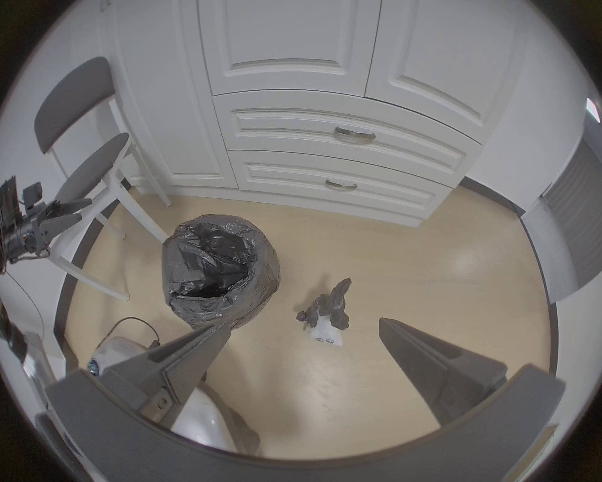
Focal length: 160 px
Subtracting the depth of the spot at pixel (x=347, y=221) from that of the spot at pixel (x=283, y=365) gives -26.7 centimetres.
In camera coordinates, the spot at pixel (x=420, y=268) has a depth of 55.8 centimetres.
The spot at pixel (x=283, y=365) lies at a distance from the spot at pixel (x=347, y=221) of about 56.7 centimetres.
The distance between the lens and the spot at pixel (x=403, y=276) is 54.0 centimetres.
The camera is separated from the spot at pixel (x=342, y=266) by 55.8 centimetres.
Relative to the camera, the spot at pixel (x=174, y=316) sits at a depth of 44.2 centimetres.
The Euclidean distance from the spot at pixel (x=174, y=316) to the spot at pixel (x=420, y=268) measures 93.6 centimetres.
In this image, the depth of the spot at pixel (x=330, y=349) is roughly 42.1 centimetres.
